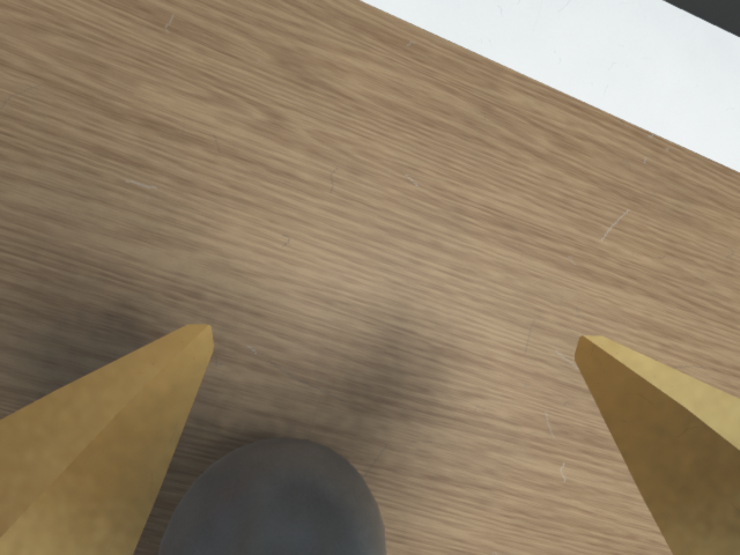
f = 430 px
In this photo, of the ball seen at [278, 505] and the point at [575, 301], the one closer to the camera is the ball seen at [278, 505].
The depth of the point at [608, 100] exceeds that of the point at [58, 232] by 6.1 centimetres.
In the real scene, the ball seen at [278, 505] and the point at [58, 232] are separated by 12.7 centimetres, point to point.
Measured from the camera, the point at [2, 275] is 15.1 centimetres away.
